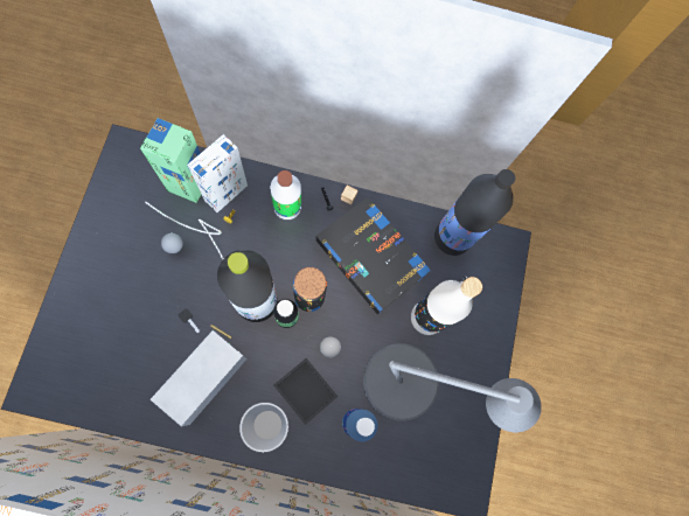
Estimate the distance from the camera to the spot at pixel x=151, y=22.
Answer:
88.2 inches
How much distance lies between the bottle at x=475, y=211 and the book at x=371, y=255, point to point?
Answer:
10.2 inches
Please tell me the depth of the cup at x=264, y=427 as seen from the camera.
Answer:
39.0 inches
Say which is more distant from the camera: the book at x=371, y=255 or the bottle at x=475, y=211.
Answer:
the book
